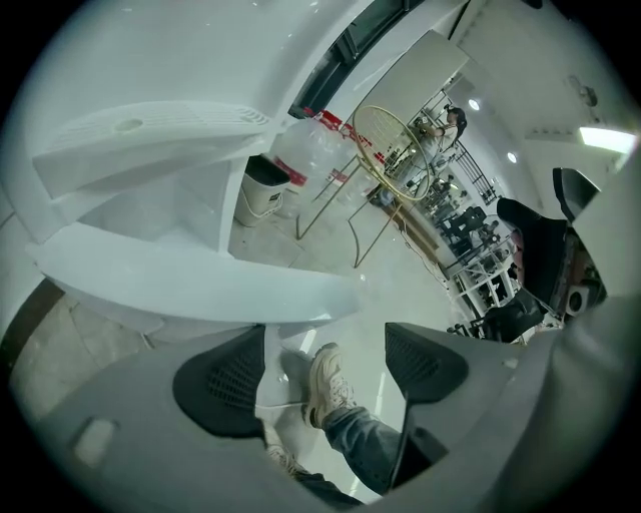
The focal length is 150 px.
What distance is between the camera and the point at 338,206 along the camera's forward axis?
1236 millimetres

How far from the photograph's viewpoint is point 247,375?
0.065 meters

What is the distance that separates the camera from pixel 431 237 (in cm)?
239.8

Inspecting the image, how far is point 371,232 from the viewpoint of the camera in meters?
1.322

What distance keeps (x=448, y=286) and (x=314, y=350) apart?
2673 mm

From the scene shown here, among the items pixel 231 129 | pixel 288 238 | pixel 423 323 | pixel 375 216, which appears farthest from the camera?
pixel 375 216

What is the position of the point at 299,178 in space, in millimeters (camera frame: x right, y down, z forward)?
(-102, -330, 618)

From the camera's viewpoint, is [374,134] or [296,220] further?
[374,134]

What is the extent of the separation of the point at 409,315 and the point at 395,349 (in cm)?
108.8

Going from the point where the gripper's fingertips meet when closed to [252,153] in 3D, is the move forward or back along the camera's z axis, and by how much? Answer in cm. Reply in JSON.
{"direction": "forward", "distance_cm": 8.0}

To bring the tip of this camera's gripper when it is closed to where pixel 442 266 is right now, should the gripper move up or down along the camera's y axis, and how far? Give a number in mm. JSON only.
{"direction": "down", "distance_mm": 158}

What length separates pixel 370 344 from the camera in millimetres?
616

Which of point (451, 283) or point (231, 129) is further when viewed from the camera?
point (451, 283)

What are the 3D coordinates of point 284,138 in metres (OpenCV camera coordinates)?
(-0.163, -0.492, 0.544)

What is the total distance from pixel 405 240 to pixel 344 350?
1750 millimetres

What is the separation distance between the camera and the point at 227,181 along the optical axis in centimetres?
24.2

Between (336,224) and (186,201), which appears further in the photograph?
(336,224)

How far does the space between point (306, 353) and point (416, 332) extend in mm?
495

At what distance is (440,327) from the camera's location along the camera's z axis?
3.737 ft

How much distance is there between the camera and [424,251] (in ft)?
7.159

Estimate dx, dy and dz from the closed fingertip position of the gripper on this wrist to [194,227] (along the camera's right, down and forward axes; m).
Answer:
(-0.360, -0.126, 0.231)

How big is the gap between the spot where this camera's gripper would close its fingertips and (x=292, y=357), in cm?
42.6

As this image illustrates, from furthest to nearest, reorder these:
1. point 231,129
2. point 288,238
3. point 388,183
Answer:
1. point 288,238
2. point 388,183
3. point 231,129

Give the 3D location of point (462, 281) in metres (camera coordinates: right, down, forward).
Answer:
(3.286, 0.630, 2.839)

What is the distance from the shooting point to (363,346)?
0.590 meters

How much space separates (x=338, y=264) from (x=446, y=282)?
7.911ft

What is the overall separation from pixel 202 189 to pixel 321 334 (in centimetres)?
56.5
